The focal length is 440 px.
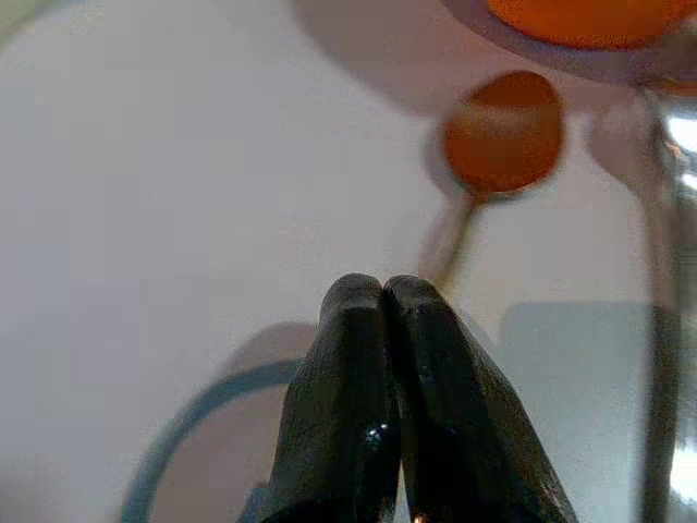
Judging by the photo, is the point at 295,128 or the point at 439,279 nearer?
the point at 439,279

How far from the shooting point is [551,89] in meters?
0.160

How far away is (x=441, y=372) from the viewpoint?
65 mm

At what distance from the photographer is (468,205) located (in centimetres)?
13.1

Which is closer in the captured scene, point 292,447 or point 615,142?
point 292,447

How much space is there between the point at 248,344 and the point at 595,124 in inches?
5.28

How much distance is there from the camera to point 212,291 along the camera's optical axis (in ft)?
0.386

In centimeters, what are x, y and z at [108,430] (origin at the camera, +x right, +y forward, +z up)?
(-5.7, 10.3, -4.1)

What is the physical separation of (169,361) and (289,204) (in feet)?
0.181

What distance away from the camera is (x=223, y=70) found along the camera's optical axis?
175 mm

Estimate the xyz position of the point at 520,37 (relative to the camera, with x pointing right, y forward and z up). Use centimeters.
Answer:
(7.3, 18.8, 9.4)

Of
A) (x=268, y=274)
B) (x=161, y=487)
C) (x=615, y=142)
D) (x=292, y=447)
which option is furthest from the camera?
(x=615, y=142)

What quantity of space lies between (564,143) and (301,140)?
88 mm

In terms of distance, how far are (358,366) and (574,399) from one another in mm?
63

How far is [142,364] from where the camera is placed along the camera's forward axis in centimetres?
10.9

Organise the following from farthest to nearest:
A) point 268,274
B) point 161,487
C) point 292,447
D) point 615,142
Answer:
point 615,142 > point 268,274 > point 161,487 > point 292,447

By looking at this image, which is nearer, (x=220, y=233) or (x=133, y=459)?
(x=133, y=459)

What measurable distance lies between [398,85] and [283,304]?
0.100 meters

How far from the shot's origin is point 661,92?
157 millimetres

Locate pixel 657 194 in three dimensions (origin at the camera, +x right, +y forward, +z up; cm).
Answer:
(9.1, 13.0, 1.9)

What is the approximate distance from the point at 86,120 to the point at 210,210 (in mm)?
68

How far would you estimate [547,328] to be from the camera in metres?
0.109

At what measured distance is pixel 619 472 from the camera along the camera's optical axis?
9.4 centimetres
